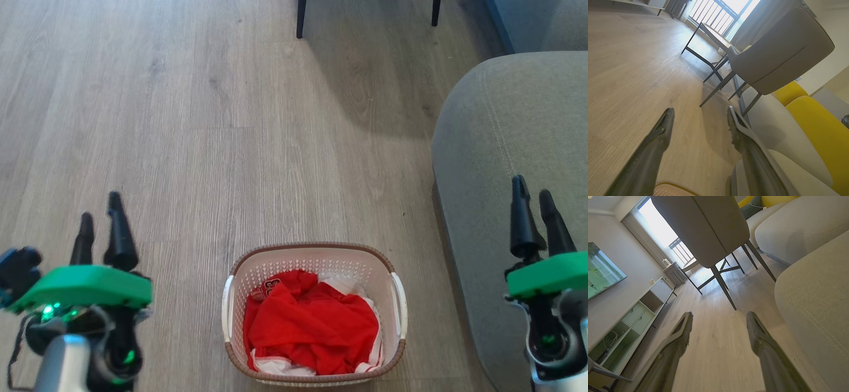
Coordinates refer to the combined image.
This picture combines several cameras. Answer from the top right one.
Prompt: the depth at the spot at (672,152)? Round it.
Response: Approximately 68 centimetres.

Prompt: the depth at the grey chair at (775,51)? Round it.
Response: Approximately 89 centimetres.

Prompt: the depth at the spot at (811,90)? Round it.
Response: Approximately 232 centimetres.

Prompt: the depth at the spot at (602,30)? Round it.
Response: Approximately 96 centimetres.

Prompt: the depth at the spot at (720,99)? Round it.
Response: Approximately 155 centimetres.

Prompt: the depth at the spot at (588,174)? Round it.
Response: Approximately 39 centimetres.

